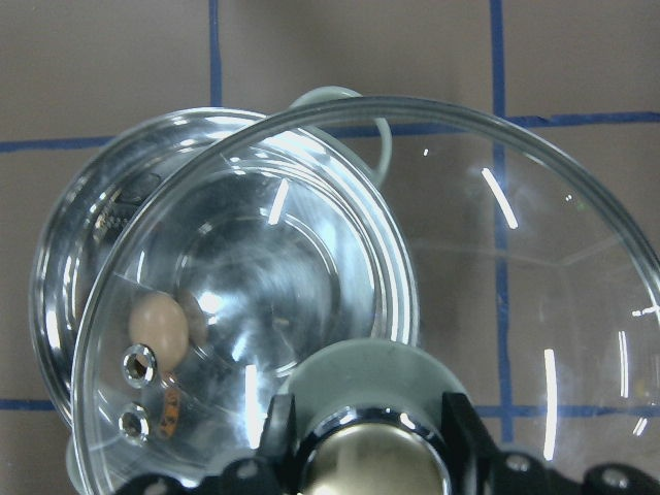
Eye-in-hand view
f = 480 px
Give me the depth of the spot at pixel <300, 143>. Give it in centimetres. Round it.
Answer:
27
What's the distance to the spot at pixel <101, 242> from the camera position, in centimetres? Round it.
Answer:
32
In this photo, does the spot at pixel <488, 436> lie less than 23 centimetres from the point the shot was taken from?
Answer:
Yes
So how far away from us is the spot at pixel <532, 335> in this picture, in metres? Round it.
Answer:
0.39
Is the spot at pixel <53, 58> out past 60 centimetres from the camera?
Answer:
No
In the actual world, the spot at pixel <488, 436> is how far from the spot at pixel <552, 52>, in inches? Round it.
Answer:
14
